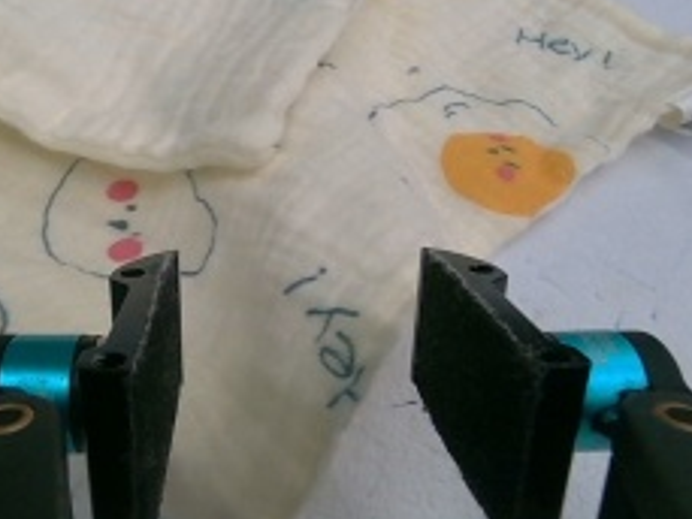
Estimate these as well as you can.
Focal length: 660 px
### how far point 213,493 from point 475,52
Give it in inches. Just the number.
6.9

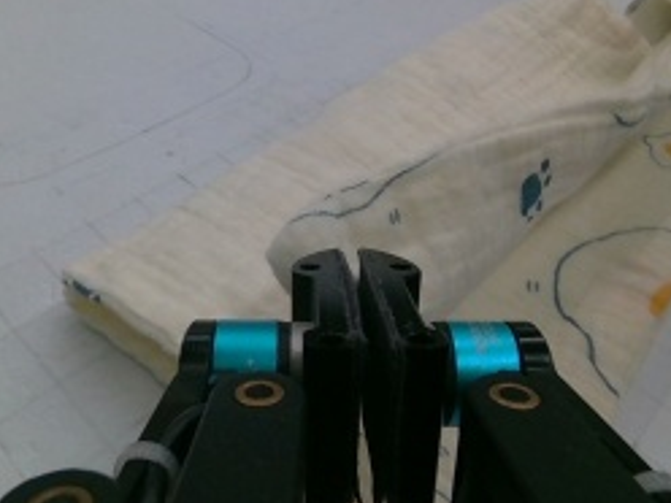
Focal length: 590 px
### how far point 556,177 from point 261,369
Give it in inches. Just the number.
6.4

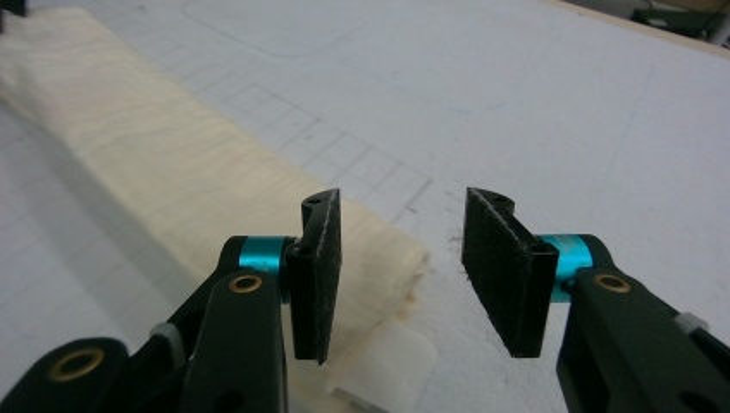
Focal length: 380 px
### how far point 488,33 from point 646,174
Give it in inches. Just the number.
6.5

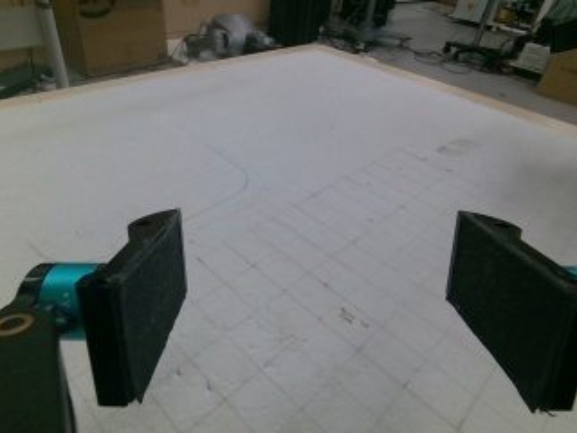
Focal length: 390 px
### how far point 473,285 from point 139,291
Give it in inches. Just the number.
3.0

